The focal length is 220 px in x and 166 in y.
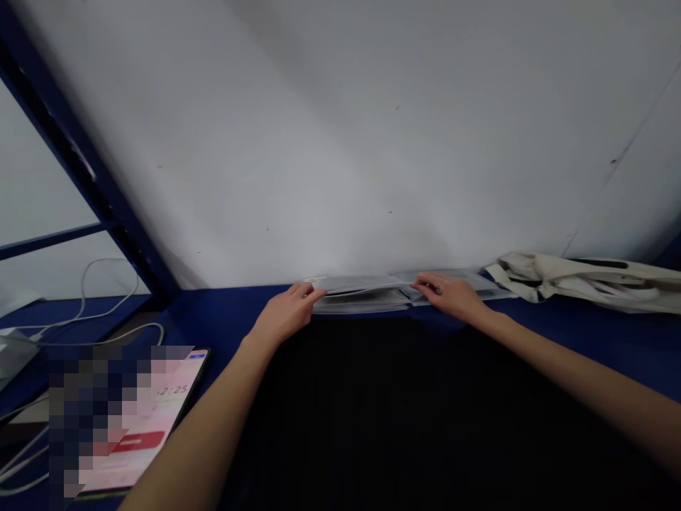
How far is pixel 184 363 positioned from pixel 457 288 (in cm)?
41.1

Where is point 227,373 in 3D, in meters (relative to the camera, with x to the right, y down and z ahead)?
(-0.126, 0.172, 0.236)

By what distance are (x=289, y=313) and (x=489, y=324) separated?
267 mm

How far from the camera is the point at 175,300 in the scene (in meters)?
0.472

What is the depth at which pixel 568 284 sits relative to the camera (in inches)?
16.52

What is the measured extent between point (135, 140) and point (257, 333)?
43.6 centimetres

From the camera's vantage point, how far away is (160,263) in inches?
17.28

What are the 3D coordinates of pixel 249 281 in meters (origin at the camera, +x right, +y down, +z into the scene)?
(-0.221, 0.084, 0.508)

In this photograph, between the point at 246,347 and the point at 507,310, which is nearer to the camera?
the point at 246,347

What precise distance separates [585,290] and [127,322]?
33.07 inches

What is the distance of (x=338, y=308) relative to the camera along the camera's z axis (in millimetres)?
412

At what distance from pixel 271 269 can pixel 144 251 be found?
0.263 meters

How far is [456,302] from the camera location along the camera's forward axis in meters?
0.337

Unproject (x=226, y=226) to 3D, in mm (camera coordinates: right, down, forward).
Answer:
(-230, -77, 416)

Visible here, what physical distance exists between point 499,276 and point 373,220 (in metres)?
0.320

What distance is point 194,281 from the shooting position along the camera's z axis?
48.5 cm

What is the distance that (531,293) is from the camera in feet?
1.400

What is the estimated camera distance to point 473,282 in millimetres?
481

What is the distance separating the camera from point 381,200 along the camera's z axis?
0.425m
